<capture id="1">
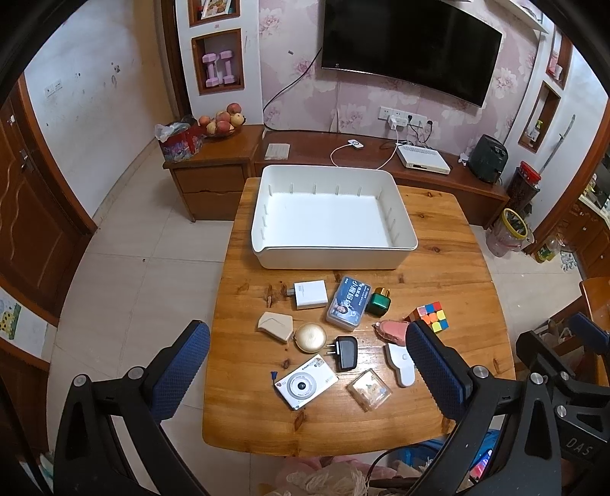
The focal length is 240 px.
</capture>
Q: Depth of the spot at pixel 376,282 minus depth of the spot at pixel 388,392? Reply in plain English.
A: Compared with the spot at pixel 388,392, the spot at pixel 376,282 is farther from the lens by 14.1 cm.
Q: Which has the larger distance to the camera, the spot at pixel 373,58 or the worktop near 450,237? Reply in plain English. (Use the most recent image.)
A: Of the spot at pixel 373,58 and the worktop near 450,237, the one sitting further away is the spot at pixel 373,58.
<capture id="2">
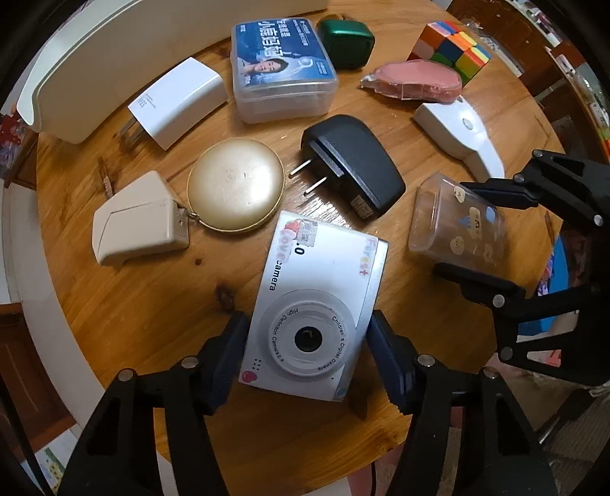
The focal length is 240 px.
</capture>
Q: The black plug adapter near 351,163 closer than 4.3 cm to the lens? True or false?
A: false
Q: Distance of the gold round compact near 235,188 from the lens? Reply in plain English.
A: The range from the camera to the gold round compact near 235,188 is 10.7 cm.
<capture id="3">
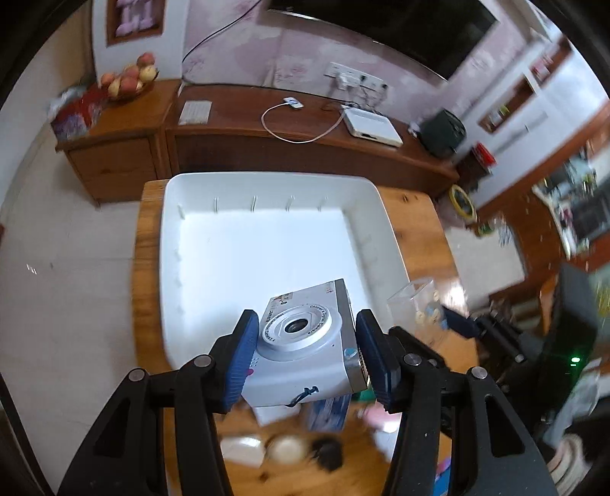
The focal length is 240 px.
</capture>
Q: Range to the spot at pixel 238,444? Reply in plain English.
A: In this image, the depth of the spot at pixel 238,444 is roughly 20.6 cm.
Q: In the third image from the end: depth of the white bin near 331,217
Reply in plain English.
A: The z-distance from the camera to the white bin near 331,217 is 53.6 cm.
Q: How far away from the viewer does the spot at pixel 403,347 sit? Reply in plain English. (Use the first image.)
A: Seen from the camera, the spot at pixel 403,347 lies at a depth of 35.4 cm.
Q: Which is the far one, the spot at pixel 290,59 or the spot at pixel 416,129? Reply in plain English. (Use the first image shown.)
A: Of the two, the spot at pixel 290,59 and the spot at pixel 416,129, the farther is the spot at pixel 416,129.
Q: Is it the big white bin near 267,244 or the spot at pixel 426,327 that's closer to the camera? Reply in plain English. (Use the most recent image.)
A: Between the spot at pixel 426,327 and the big white bin near 267,244, the nearer to the camera turns out to be the spot at pixel 426,327.
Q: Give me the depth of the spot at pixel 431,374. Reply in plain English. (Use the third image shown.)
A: The spot at pixel 431,374 has a depth from the camera of 6.4 cm.
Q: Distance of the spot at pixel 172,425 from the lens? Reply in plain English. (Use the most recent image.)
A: Measured from the camera, the spot at pixel 172,425 is 20.4 cm away.
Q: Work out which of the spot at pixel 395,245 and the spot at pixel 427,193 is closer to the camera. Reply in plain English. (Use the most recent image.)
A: From the camera's viewpoint, the closer of the spot at pixel 395,245 and the spot at pixel 427,193 is the spot at pixel 395,245.
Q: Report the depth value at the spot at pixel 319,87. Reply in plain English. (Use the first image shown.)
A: The spot at pixel 319,87 sits 109.4 cm from the camera.
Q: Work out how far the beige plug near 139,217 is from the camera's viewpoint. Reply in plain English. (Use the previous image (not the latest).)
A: From the lens, the beige plug near 139,217 is about 9.5 cm away.
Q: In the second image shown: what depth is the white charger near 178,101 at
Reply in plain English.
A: The scene depth at the white charger near 178,101 is 9.7 cm.
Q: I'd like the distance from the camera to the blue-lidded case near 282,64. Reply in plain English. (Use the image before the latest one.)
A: The blue-lidded case near 282,64 is at a depth of 9.7 cm.
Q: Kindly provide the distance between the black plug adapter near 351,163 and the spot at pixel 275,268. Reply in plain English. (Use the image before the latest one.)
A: The distance of the black plug adapter near 351,163 from the spot at pixel 275,268 is about 6.1 cm.
